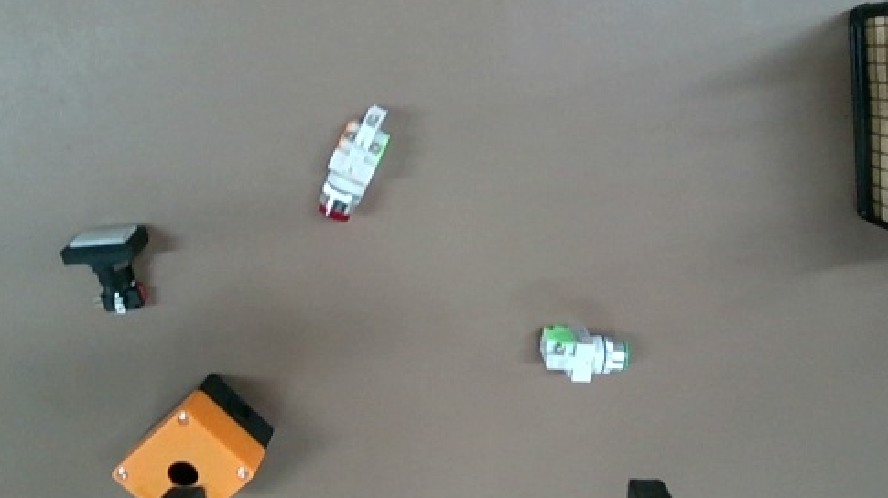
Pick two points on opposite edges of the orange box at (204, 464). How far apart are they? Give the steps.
Real span: about 7.4 cm
Endpoints: (161, 421), (233, 493)
Apparent span = sqrt((233 - 161)^2 + (493 - 421)^2) = 102 px
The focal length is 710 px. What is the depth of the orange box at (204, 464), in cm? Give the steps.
Distance = focal length * real span / apparent span = 710 * 7.4 / 102 = 51.5 cm
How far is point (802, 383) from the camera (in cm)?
57.1
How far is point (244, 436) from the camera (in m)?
0.524
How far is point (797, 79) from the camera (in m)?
0.513
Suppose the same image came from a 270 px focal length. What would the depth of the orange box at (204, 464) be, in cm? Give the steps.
Distance = focal length * real span / apparent span = 270 * 7.4 / 102 = 19.6 cm
